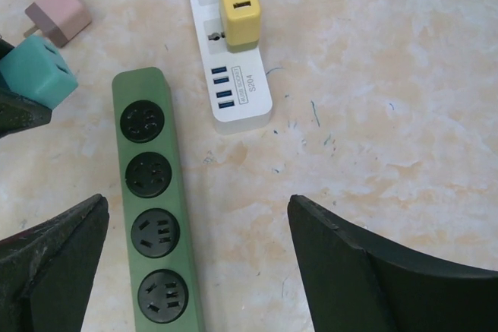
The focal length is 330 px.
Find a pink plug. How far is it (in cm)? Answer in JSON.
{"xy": [58, 14], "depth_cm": 30.3}
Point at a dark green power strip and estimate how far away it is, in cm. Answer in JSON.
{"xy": [167, 306], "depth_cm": 23.1}
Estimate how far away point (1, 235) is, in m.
0.284
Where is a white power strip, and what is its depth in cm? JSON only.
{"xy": [234, 69], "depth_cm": 27.1}
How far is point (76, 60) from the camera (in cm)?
32.0
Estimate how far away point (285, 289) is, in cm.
25.5
